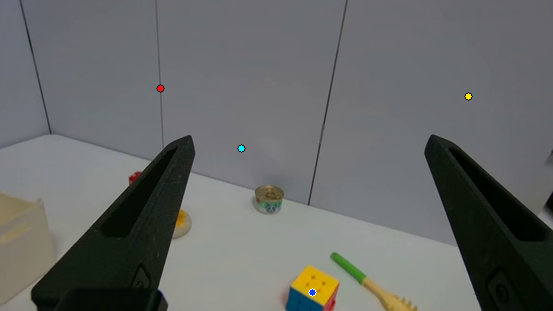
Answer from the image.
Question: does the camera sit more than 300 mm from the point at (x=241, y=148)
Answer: Yes.

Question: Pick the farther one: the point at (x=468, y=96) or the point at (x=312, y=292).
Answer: point at (x=468, y=96)

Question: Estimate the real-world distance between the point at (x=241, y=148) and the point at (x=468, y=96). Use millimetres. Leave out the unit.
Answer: 467

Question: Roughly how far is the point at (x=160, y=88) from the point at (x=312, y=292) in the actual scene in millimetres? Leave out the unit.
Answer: 560

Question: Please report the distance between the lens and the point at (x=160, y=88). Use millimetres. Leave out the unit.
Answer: 718

